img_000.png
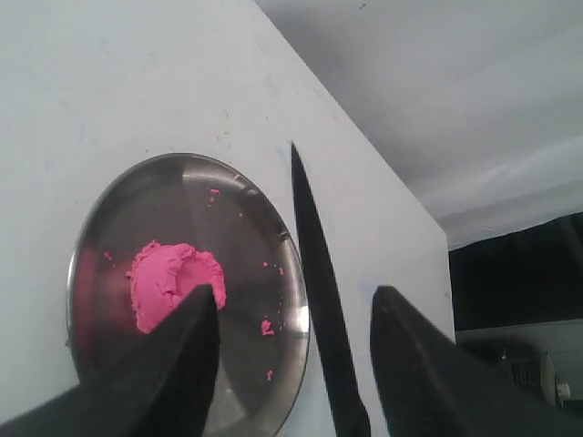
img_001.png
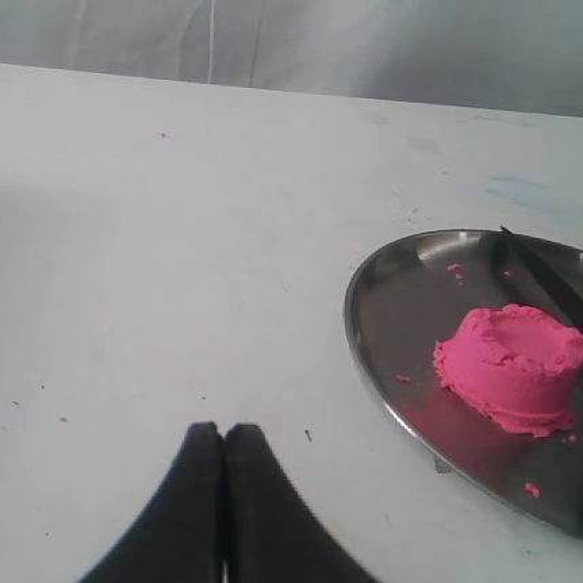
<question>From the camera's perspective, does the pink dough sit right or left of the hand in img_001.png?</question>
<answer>Right</answer>
